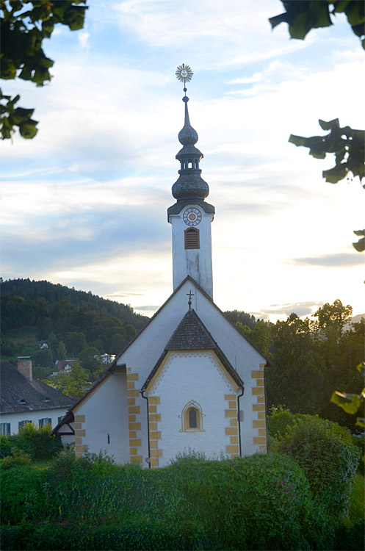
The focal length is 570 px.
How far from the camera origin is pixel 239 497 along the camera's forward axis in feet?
45.0

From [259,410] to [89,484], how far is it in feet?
25.1

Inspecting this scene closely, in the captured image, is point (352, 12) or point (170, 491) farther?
point (170, 491)

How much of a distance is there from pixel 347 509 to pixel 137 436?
735 cm

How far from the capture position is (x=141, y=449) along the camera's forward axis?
1997 centimetres

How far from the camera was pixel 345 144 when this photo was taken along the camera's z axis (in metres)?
5.04

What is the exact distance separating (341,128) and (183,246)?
20234mm

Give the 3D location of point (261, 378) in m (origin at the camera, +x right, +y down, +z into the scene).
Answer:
(2.79, 3.67, 20.09)

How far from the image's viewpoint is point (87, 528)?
1281 centimetres

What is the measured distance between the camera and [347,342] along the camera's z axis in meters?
42.8

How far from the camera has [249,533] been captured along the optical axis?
13758mm

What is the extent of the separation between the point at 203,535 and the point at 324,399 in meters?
29.8

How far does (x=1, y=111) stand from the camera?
5184mm

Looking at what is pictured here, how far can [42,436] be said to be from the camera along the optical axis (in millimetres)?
26812

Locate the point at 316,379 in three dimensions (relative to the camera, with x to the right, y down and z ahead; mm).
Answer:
(9733, 7567, 41156)

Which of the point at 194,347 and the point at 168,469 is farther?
the point at 194,347

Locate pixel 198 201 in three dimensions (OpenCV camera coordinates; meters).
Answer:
(0.73, -3.35, 25.62)

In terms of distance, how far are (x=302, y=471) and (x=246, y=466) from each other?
226 cm

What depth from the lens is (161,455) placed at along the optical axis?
17.8 meters

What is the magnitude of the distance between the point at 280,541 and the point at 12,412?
32030 mm

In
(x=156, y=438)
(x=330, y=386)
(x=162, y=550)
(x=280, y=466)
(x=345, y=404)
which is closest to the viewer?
(x=345, y=404)

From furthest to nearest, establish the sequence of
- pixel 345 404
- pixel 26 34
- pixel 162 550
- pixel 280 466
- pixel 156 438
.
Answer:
pixel 156 438, pixel 280 466, pixel 162 550, pixel 26 34, pixel 345 404

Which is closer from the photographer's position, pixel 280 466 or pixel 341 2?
pixel 341 2
